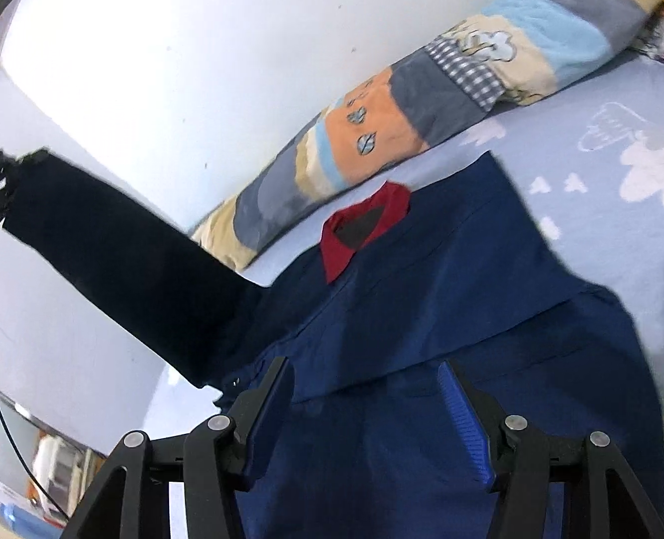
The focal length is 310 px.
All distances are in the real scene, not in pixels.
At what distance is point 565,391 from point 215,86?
1168 millimetres

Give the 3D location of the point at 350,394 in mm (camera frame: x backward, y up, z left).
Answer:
(-286, -124, -17)

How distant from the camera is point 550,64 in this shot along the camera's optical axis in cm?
28.8

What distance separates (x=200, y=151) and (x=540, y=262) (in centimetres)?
117.1

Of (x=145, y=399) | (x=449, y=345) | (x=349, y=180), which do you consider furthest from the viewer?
(x=145, y=399)

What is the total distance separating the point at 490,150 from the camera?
0.34 metres

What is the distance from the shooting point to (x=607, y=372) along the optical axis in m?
0.13

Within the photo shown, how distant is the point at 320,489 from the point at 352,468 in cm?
4.2

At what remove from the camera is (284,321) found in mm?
464

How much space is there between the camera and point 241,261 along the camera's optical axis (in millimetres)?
729

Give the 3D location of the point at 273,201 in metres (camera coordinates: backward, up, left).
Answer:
(-0.612, 0.140, 0.122)

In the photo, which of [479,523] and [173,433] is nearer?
[479,523]

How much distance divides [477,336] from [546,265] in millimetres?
86

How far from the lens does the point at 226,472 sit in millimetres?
61

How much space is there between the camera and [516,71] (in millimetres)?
324

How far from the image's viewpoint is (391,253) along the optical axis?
372 millimetres

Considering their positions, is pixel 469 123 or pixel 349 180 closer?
pixel 469 123

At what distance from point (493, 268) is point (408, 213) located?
0.17 m

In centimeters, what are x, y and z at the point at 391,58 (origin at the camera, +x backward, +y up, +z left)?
(-79.7, 68.3, -17.1)

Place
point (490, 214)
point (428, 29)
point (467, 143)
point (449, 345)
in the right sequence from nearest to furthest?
point (449, 345), point (490, 214), point (467, 143), point (428, 29)

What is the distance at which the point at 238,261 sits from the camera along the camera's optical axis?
729 mm

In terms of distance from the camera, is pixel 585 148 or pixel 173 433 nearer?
pixel 585 148

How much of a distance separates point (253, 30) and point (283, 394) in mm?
1064
